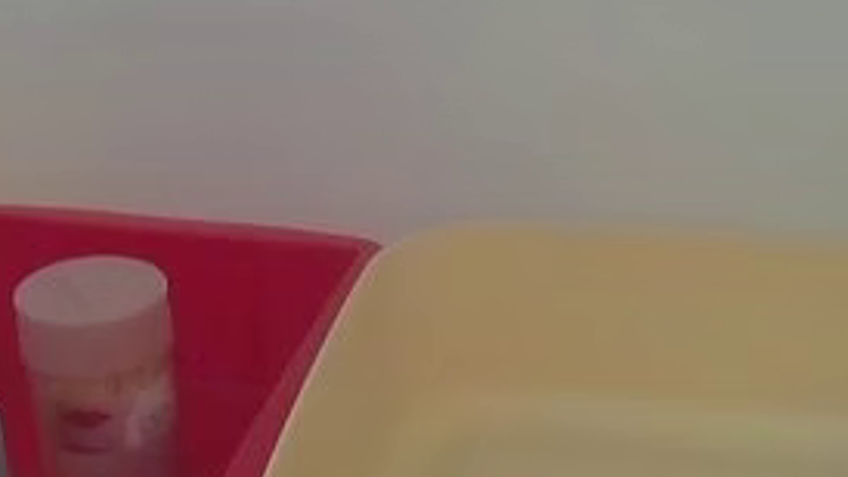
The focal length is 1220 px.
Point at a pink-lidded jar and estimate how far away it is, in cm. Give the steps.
Pixel: (94, 320)
Endpoints: (35, 400), (170, 381)
Span in the image = sqrt((170 - 35)^2 + (400 - 381)^2) = 136 px
True span: about 4.4 cm
Depth = focal length * true span / span in the image = 1220 * 4.4 / 136 = 39.5 cm
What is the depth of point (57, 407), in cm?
39.4
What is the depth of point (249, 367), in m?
0.489
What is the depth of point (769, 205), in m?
0.489
